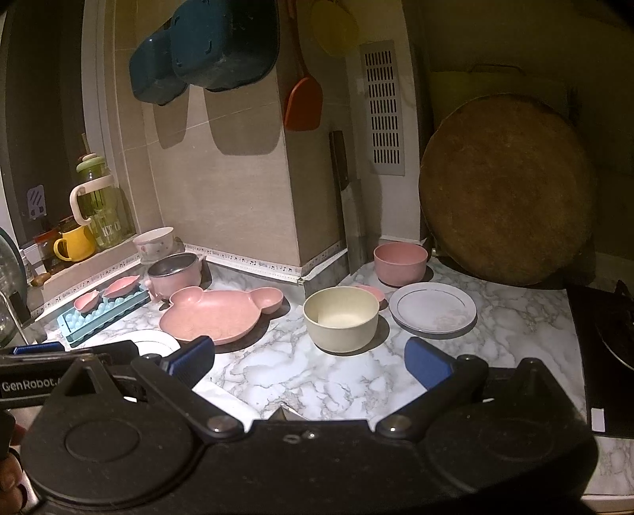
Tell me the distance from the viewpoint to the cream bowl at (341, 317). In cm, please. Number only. 48.8
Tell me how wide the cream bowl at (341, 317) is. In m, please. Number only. 0.109
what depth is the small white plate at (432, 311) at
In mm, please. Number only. 471
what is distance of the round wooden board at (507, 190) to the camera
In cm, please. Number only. 44.0
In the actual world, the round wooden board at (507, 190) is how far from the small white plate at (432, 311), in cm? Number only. 26.6
